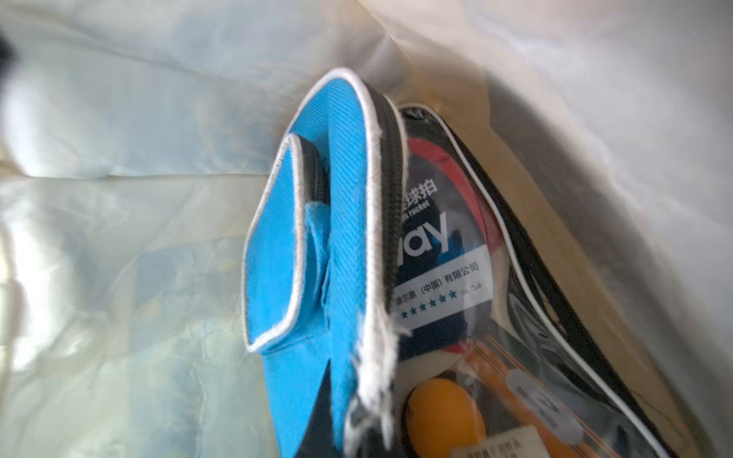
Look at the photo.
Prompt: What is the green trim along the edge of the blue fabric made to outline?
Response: The trim is white, not green; it outlines the case and its pocket.

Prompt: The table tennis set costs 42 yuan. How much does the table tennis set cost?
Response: 42 yuan

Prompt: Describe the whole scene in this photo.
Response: A blue zippered case with white trim and a clear front rests against pale, crinkled material. Through the clear panel you can see a table tennis racket with a printed label and a ball. Much of the pale background is blurry.

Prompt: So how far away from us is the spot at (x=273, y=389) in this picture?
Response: The camera is 16.0 cm from the spot at (x=273, y=389).

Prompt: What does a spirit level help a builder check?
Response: It shows whether a surface is perfectly horizontal or vertical.

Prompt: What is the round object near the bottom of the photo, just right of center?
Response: An orange ball

